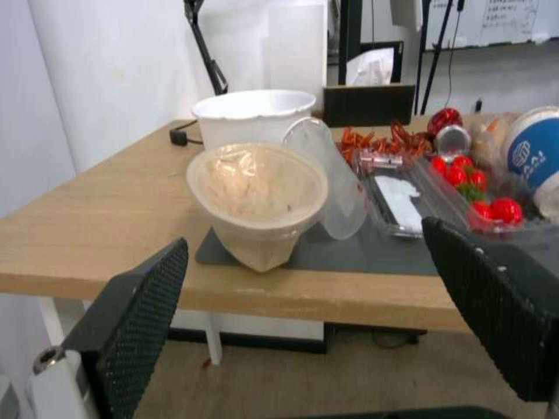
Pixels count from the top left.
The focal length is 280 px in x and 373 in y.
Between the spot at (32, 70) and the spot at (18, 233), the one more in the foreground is the spot at (18, 233).
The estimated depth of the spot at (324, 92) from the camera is twenty-eight inches.
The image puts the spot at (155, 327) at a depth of four inches.
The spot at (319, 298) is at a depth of ten inches.
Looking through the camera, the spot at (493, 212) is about twelve inches away.
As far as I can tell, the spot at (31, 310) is thirty-two inches from the camera.
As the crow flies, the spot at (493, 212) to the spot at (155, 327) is fourteen inches.
